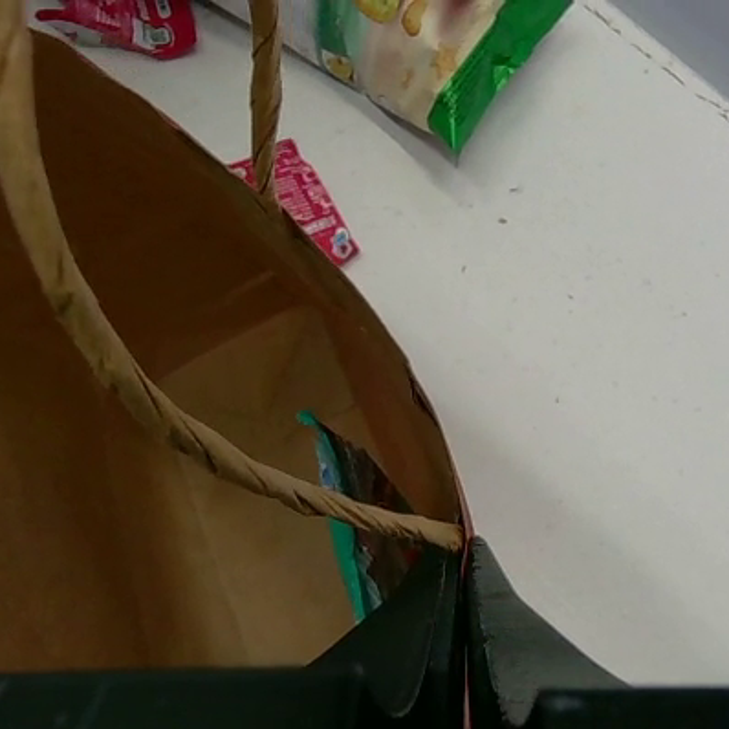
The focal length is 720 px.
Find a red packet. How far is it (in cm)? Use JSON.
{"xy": [134, 35], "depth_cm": 48.3}
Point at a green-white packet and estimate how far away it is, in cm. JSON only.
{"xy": [427, 59], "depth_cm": 43.5}
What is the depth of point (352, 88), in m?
0.501
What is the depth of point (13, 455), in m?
0.315
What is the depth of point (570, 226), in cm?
49.3
